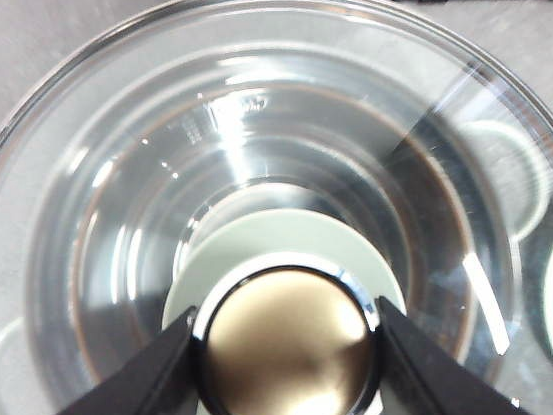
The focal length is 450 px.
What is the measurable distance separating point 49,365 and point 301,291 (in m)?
0.15

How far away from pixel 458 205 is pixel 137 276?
18.3 cm

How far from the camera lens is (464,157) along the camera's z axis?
0.21 metres

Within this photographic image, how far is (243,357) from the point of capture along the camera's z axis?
0.346 feet

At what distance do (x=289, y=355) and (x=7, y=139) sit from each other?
0.433ft

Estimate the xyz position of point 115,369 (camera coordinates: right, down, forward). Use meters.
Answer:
(-0.084, 0.084, 0.242)

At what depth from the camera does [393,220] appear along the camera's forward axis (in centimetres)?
28.1

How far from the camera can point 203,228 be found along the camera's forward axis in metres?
0.28

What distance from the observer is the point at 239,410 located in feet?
0.34

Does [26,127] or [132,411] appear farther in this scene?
[26,127]

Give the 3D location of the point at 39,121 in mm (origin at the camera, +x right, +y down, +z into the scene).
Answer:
(-88, -32, 173)

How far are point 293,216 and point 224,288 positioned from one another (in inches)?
1.39

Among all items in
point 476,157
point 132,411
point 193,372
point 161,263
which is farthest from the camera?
point 161,263

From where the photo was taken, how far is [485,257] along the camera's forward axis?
225mm

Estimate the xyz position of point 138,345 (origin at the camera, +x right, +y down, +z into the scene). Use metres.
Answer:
(-0.079, 0.079, 0.264)

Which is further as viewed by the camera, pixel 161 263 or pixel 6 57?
pixel 6 57

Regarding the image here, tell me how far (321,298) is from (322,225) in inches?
1.31

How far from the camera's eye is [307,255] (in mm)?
111

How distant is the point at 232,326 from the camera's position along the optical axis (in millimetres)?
107

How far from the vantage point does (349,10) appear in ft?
0.58

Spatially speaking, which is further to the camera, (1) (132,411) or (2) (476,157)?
(2) (476,157)

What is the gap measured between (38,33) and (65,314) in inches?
10.56

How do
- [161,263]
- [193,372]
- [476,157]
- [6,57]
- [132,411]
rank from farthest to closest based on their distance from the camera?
[6,57], [161,263], [476,157], [193,372], [132,411]
